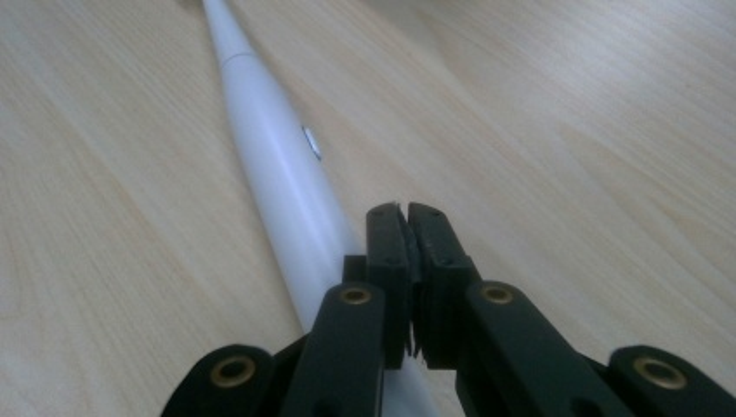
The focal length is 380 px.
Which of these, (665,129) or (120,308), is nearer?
(120,308)

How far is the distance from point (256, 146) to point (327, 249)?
0.058 meters

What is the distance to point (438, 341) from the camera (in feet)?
0.249

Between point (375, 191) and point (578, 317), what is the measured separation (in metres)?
0.083

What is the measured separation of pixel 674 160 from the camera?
157 millimetres

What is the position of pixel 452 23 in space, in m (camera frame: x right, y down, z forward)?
(0.041, -0.089, 0.180)

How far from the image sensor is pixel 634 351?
0.189 feet

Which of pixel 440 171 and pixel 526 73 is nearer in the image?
pixel 440 171

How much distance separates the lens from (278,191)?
0.126 m

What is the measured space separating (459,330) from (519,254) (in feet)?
0.238

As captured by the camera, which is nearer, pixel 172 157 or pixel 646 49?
pixel 172 157

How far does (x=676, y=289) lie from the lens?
0.135 meters

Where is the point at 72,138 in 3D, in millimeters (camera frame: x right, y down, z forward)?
(-113, -27, 144)

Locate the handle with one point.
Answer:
(282, 185)

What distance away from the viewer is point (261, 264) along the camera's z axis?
129 mm

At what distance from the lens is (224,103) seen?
0.505 feet

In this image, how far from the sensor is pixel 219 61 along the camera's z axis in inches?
6.29

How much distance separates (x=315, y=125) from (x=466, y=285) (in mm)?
100
